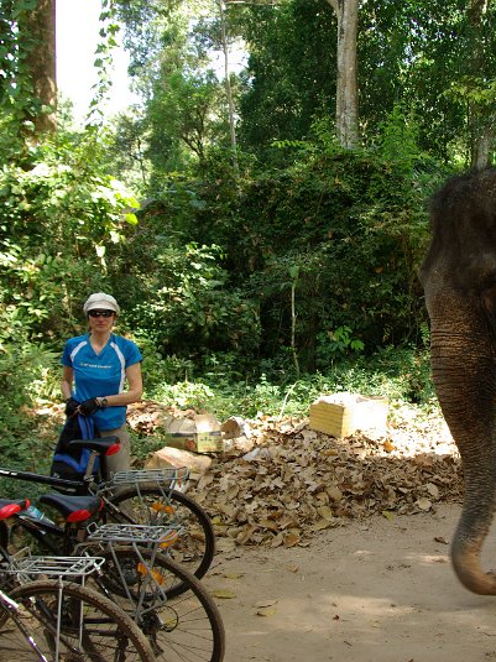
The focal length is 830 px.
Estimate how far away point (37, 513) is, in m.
4.168
